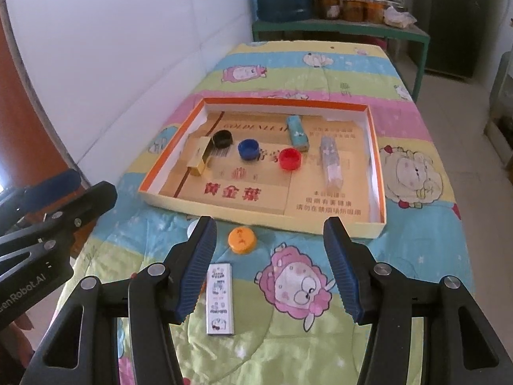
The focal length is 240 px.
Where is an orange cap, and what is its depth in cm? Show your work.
Location: (242, 239)
Edge pixels: (242, 226), (242, 254)
Span in pixels = 254 - 226 = 28 px
Real span ~ 3.0 cm
Distance from the camera = focal length * real span / span in pixels = 240 * 3.0 / 28 = 25.7 cm
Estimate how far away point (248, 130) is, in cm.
39.8
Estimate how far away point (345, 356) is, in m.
0.158
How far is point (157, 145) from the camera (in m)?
0.394
